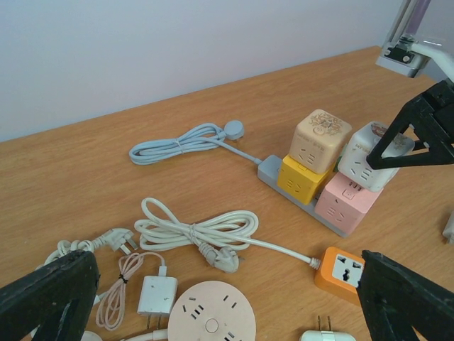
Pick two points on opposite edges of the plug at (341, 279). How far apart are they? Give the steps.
Actual size ≈ 5.5 cm
Endpoints: (335, 294), (352, 254)
Apparent size = √((352 − 335)² + (294 − 254)²) = 43 px
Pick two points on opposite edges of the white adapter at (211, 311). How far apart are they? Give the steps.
Actual size ≈ 9.4 cm
Endpoints: (172, 311), (252, 311)
Apparent size = 252 − 172 = 80 px
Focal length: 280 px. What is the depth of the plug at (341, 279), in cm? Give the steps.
Depth = focal length × actual size ÷ apparent size = 280 × 5.5 ÷ 43 = 35.8 cm
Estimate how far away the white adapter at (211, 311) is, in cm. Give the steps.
Depth = focal length × actual size ÷ apparent size = 280 × 9.4 ÷ 80 = 32.9 cm
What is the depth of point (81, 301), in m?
0.086
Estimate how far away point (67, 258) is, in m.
0.084
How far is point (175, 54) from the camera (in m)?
0.564
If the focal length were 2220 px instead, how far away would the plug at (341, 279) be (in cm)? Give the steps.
Depth = focal length × actual size ÷ apparent size = 2220 × 5.5 ÷ 43 = 284.0 cm
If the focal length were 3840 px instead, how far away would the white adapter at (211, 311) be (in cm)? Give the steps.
Depth = focal length × actual size ÷ apparent size = 3840 × 9.4 ÷ 80 = 451.2 cm
